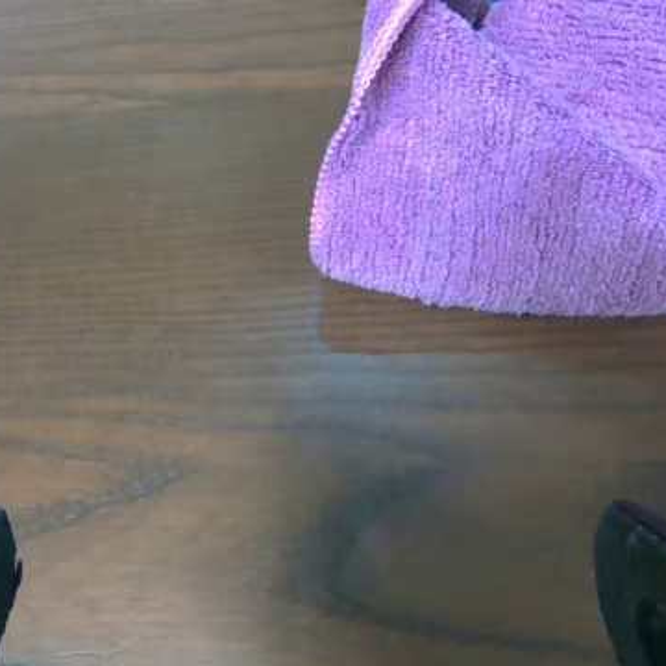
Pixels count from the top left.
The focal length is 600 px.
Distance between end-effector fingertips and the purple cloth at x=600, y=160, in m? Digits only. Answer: 0.147
